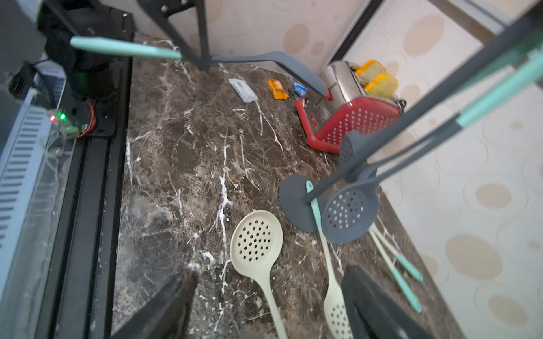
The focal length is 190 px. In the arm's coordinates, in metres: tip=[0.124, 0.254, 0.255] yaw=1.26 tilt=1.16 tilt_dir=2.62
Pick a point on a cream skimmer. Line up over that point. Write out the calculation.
Cream skimmer: at (256, 239)
Where the gripper would land: (194, 305)
Error right in the picture ≈ 0.078 m
Error up in the picture ≈ 0.093 m
Picture right, in the arm's axes = (cos(yaw), sin(yaw)) = (cos(1.26), sin(1.26)) = (0.306, 0.952)
Picture up, in the arm's axes = (-sin(yaw), cos(yaw)) = (-0.952, 0.306)
Move = error right × picture right + error up × picture up = 0.078 × (0.306, 0.952) + 0.093 × (-0.952, 0.306) = (-0.065, 0.103) m
Target = tip + move = (0.124, 0.254) + (-0.065, 0.103) = (0.059, 0.357) m
Length of the move = √((-0.065)² + 0.103²) = 0.122 m
Lined up to begin with (within 0.02 m)? 0.122 ≥ 0.02, so no
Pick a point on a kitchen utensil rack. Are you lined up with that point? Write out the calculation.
Kitchen utensil rack: at (382, 141)
Where the gripper would land: (194, 305)
Error right in the picture ≈ 0.191 m
Error up in the picture ≈ 0.189 m
Picture right, in the arm's axes = (cos(yaw), sin(yaw)) = (cos(1.26), sin(1.26)) = (0.306, 0.952)
Picture up, in the arm's axes = (-sin(yaw), cos(yaw)) = (-0.952, 0.306)
Move = error right × picture right + error up × picture up = 0.191 × (0.306, 0.952) + 0.189 × (-0.952, 0.306) = (-0.121, 0.240) m
Target = tip + move = (0.124, 0.254) + (-0.121, 0.240) = (0.003, 0.494) m
Length of the move = √((-0.121)² + 0.240²) = 0.269 m
Lined up (within 0.02 m)? 0.269 ≥ 0.02, so no
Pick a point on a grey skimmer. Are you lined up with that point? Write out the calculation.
Grey skimmer: at (290, 68)
Where the gripper would land: (194, 305)
Error right in the picture ≈ 0.028 m
Error up in the picture ≈ 0.233 m
Picture right, in the arm's axes = (cos(yaw), sin(yaw)) = (cos(1.26), sin(1.26)) = (0.306, 0.952)
Picture up, in the arm's axes = (-sin(yaw), cos(yaw)) = (-0.952, 0.306)
Move = error right × picture right + error up × picture up = 0.028 × (0.306, 0.952) + 0.233 × (-0.952, 0.306) = (-0.213, 0.098) m
Target = tip + move = (0.124, 0.254) + (-0.213, 0.098) = (-0.089, 0.352) m
Length of the move = √((-0.213)² + 0.098²) = 0.234 m
Lined up (within 0.02 m)? 0.234 ≥ 0.02, so no
